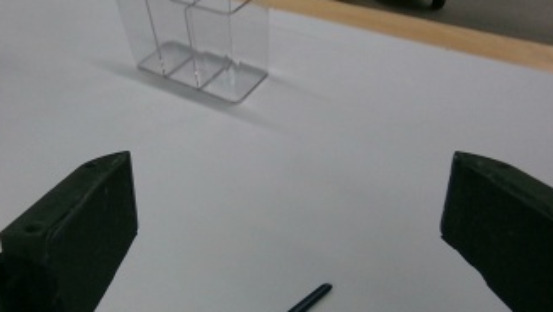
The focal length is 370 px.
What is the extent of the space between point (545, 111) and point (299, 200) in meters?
0.230

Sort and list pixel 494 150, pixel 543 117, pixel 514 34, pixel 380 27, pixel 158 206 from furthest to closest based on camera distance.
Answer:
1. pixel 514 34
2. pixel 380 27
3. pixel 543 117
4. pixel 494 150
5. pixel 158 206

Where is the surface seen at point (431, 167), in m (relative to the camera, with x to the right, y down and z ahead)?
(0.113, 0.008, 0.276)

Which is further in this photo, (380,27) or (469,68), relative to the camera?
(380,27)

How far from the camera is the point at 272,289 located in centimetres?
21.1

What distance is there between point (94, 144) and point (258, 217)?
0.150 m

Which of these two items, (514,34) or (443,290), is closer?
(443,290)

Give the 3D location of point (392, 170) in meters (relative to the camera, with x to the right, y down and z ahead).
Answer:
(0.084, 0.010, 0.273)

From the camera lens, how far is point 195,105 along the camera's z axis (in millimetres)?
321

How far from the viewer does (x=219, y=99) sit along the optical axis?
0.327 meters

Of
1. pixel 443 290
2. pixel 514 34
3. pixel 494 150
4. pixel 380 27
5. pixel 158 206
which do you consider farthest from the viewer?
pixel 514 34

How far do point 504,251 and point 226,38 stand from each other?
236 mm

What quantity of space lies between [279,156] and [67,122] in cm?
18.5

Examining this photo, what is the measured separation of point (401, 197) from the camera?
0.842ft

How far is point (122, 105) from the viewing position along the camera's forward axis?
1.049 feet

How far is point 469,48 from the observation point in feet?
1.378

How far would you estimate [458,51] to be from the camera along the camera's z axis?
381mm

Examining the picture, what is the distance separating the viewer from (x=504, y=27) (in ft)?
5.194

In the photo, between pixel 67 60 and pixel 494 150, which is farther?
pixel 67 60

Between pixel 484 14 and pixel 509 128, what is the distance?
1664 millimetres

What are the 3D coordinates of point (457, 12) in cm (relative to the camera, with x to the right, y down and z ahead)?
(80.8, -64.4, 167.7)

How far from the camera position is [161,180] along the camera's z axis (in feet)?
0.862

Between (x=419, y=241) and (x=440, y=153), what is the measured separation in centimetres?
8.3
